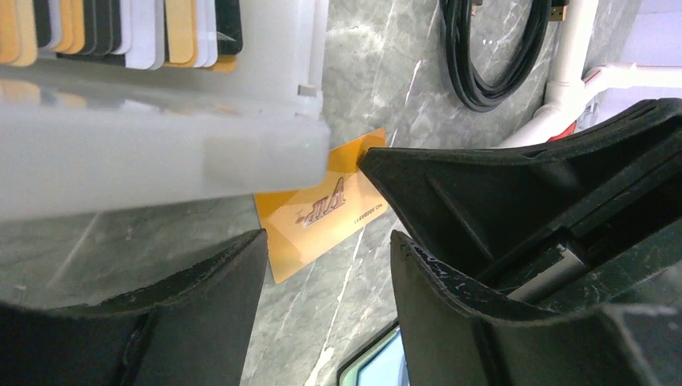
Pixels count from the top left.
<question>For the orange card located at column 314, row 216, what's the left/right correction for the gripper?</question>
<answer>7 millimeters to the left</answer>
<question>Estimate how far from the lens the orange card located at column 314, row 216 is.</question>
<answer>172 millimeters</answer>
